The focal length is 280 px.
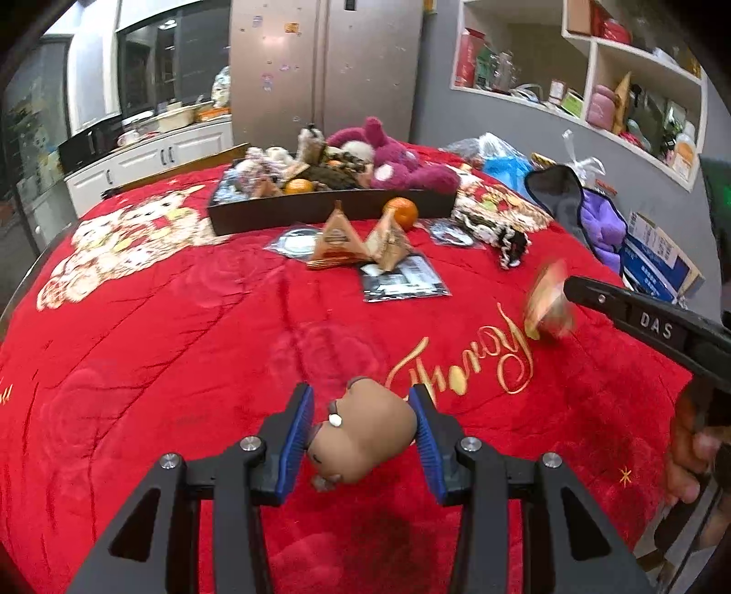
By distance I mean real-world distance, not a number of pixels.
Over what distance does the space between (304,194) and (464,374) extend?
241 millimetres

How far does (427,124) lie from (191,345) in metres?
1.451

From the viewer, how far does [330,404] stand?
0.099m

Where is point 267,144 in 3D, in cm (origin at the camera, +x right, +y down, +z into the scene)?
(-43.5, -80.8, 110.4)

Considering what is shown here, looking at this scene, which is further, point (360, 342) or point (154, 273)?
point (154, 273)

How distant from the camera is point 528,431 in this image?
0.149m

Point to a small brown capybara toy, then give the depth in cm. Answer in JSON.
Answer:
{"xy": [366, 434], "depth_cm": 8.7}

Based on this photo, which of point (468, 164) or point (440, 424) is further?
point (468, 164)

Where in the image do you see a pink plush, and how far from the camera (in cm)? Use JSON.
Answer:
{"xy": [393, 160], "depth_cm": 33.9}

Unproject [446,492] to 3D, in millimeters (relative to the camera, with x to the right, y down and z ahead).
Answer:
(23, 48, 62)

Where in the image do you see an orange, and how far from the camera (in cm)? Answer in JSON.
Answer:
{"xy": [402, 213], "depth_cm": 29.6}

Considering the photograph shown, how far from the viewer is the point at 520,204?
39.5cm

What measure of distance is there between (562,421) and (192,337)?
0.924ft

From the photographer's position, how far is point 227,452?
0.227ft

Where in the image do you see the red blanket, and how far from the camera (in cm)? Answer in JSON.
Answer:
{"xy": [183, 347], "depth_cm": 17.8}

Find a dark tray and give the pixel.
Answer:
[329, 206]

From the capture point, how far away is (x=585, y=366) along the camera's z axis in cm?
18.5

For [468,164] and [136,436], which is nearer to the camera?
[136,436]

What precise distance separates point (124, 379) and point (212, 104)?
6.289 feet

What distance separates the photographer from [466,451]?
7.1cm

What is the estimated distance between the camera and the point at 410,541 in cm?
10.5

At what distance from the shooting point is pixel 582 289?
14.4 centimetres
